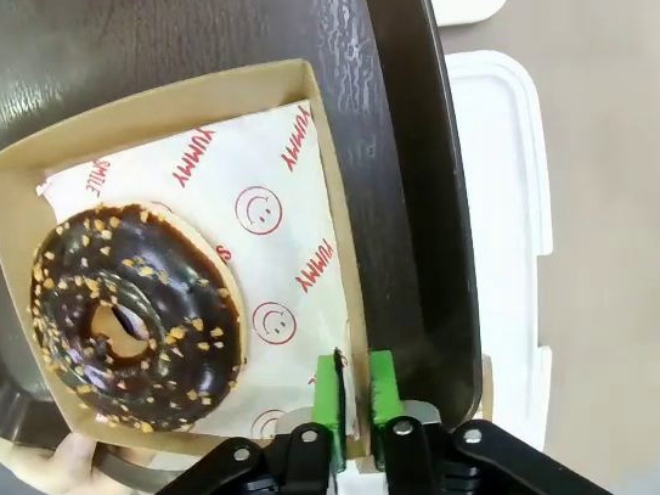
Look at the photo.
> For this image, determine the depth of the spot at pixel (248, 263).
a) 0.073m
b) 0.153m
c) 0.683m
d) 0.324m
b) 0.153m
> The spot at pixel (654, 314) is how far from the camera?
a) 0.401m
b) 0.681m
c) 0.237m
a) 0.401m
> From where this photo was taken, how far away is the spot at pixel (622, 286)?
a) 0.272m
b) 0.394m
b) 0.394m
